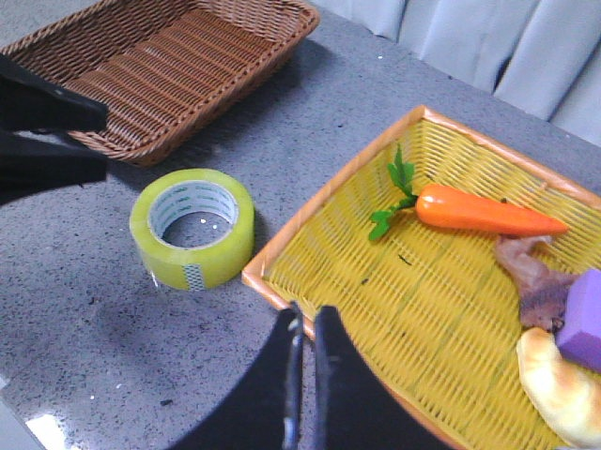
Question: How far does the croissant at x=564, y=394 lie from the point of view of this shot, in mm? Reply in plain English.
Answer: The camera is 347 mm from the croissant at x=564, y=394.

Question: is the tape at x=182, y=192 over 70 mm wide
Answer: yes

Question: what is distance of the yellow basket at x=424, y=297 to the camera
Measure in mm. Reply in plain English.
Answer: About 428 mm.

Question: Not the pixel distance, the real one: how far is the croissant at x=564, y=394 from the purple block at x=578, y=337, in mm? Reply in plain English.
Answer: About 46 mm, straight-line.

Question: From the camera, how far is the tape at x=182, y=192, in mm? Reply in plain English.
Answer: 454 mm, roughly.

